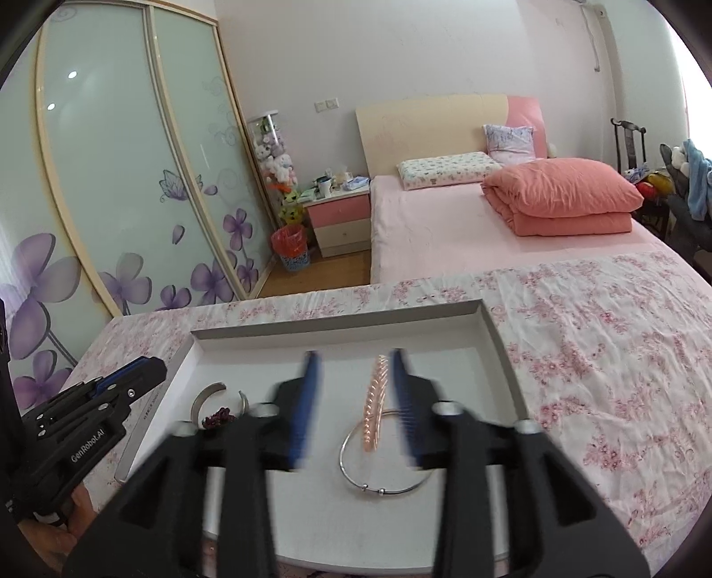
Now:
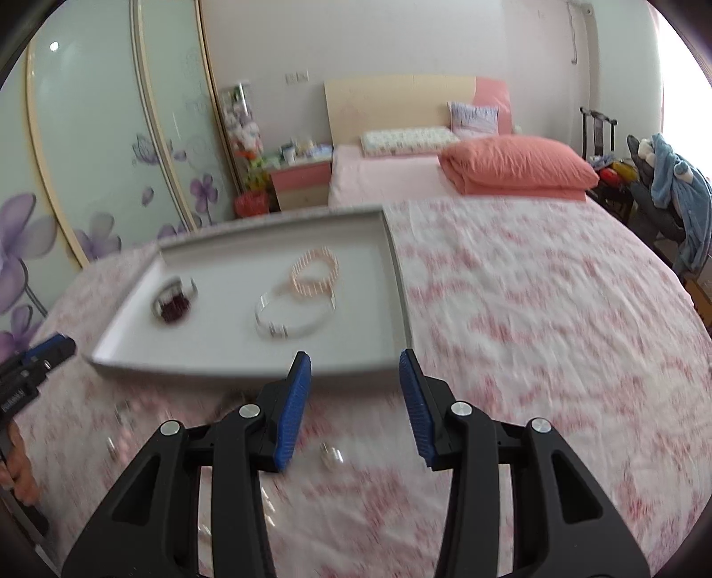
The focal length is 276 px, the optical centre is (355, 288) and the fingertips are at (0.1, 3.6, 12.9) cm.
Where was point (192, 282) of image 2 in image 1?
[241, 393]
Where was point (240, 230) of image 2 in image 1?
[296, 321]
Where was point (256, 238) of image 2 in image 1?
[318, 330]
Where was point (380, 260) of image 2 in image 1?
[482, 368]
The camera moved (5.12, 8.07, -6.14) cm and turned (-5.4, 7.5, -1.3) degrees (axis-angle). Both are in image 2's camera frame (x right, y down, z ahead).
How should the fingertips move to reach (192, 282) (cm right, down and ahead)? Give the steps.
In image 1: (241, 393)
Lens distortion: too large to triangulate
Estimated depth ≈ 27.7 cm
Right of the camera ≈ -18.7 cm
Down from the camera ≈ -0.7 cm
From the fingertips = (right, down, depth) - fingertips = (-18.7, -0.7, 27.7) - (0.1, 3.6, 12.9) = (-18.8, -4.3, 14.8) cm
If I closed now, would that point be between the fingertips? no
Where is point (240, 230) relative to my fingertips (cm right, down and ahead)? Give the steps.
In image 1: (296, 321)
Lens distortion: too large to triangulate
Estimated depth ≈ 32.0 cm
Right of the camera ≈ -14.5 cm
Down from the camera ≈ -7.4 cm
From the fingertips = (right, down, depth) - fingertips = (-14.5, -7.4, 32.0) - (0.1, 3.6, 12.9) = (-14.6, -11.0, 19.1) cm
If I closed now, would that point be between the fingertips? no
